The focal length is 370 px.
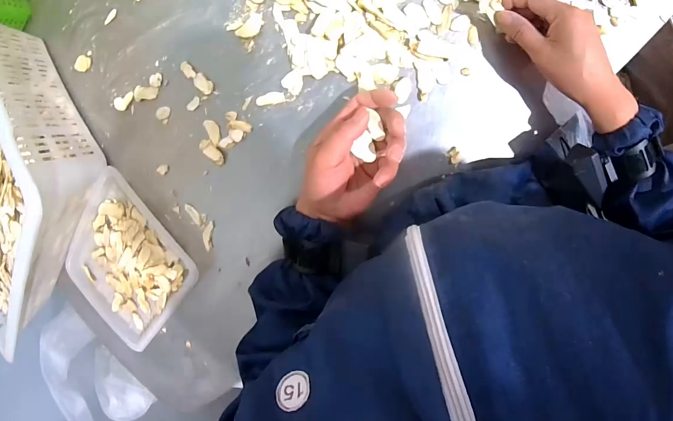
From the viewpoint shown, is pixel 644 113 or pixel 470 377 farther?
pixel 644 113

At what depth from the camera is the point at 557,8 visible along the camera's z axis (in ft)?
0.776

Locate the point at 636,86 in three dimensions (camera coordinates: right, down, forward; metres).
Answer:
(0.874, -0.354, 0.759)

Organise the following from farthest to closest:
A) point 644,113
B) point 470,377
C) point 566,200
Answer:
point 566,200 > point 644,113 > point 470,377

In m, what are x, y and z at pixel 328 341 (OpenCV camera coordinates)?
(-0.007, 0.087, 0.231)

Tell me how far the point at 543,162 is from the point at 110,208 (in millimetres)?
584

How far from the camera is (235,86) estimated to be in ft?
1.306

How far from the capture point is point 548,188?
0.360m

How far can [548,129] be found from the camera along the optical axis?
0.348 metres

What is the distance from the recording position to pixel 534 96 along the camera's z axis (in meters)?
0.346

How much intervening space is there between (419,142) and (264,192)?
18.8 cm

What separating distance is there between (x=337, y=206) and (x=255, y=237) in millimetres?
134

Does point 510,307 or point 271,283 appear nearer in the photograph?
point 510,307

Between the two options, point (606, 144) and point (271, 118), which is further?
point (271, 118)

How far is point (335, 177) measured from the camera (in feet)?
1.140

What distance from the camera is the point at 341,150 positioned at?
337 mm

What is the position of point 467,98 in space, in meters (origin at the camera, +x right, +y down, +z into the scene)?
(0.137, -0.118, 0.355)

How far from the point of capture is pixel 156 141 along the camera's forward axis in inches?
17.20

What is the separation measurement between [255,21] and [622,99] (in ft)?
1.275

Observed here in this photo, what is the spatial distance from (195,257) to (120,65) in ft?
0.933

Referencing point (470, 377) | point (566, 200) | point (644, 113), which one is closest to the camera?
point (470, 377)

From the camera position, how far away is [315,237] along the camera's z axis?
377 mm

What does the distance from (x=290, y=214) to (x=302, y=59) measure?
0.541 feet
